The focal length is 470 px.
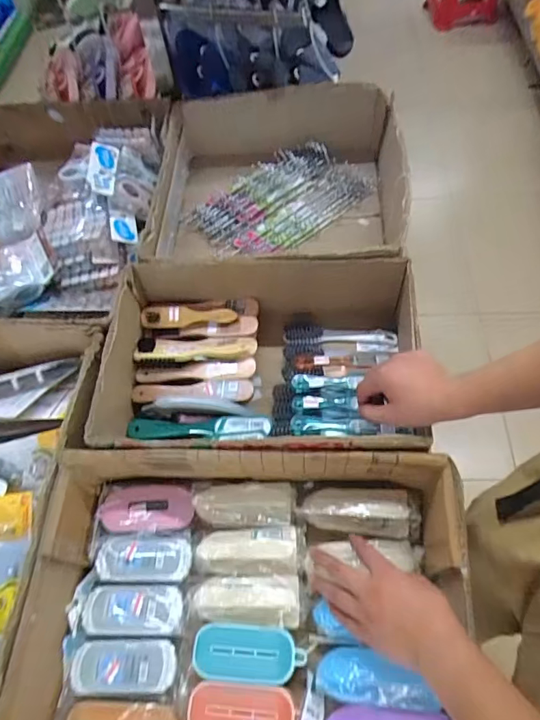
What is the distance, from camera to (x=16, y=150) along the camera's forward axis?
3.710 feet

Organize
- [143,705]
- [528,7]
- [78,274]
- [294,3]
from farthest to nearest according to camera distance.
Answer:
[528,7] > [294,3] > [78,274] > [143,705]

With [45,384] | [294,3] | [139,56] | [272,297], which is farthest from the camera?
[294,3]

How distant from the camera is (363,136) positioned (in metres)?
1.001

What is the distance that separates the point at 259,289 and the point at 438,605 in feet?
1.710

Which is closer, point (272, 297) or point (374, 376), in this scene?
point (374, 376)

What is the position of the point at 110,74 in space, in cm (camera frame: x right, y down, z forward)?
(-37.0, -66.1, 108.0)

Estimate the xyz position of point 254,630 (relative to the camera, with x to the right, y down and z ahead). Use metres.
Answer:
(-0.019, 0.334, 0.576)

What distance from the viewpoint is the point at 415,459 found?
0.563 metres

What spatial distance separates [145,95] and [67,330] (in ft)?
2.187

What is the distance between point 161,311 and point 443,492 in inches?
20.14

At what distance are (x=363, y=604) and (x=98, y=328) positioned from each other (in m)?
0.523

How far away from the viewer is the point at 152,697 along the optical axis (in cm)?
55.9

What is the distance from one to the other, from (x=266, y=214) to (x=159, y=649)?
77.6 centimetres

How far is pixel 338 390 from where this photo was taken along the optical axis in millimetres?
714

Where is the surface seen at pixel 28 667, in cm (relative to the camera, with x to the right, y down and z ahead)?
(-28.3, 36.1, 54.7)

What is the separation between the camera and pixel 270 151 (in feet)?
3.585

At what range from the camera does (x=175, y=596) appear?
0.608m

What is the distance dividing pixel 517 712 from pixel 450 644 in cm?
6.8

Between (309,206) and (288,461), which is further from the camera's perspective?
(309,206)

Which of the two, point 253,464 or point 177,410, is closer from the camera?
point 253,464

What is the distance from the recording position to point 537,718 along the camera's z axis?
1.137 ft

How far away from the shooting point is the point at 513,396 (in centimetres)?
51.0
